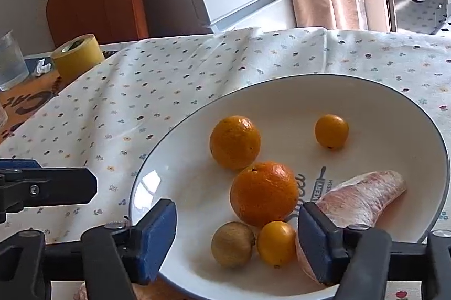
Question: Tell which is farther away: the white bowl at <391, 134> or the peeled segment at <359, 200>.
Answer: the white bowl

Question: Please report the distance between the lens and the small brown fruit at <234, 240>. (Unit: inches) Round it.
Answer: 9 inches

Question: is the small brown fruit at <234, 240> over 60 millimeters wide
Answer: no

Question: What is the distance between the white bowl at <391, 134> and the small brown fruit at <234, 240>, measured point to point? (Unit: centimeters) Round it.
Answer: 13 centimeters

